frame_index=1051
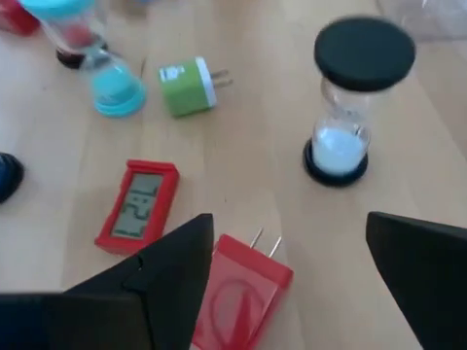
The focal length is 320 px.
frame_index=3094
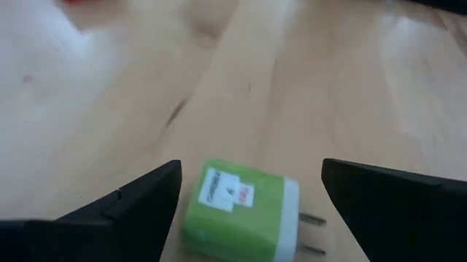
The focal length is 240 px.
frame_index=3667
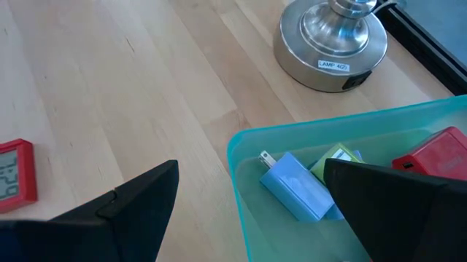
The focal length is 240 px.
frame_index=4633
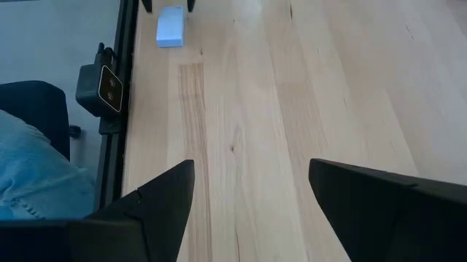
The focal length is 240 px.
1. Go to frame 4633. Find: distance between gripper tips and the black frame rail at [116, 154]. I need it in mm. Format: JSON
{"estimate_mm": 219}
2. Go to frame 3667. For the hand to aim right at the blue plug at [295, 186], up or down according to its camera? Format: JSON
{"estimate": "down"}
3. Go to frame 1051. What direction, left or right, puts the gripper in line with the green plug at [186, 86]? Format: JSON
{"estimate": "left"}
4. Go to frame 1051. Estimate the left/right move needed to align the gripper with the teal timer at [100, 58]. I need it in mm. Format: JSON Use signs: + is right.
{"right_mm": -135}
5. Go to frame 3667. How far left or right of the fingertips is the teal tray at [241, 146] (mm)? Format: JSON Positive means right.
{"right_mm": -3}
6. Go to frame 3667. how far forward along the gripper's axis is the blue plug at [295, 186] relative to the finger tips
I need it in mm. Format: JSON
{"estimate_mm": 69}
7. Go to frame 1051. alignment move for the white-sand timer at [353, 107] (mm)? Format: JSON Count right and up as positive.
{"right_mm": 35, "up_mm": 31}
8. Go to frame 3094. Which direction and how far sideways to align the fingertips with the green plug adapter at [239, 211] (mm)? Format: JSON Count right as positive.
{"right_mm": -8}
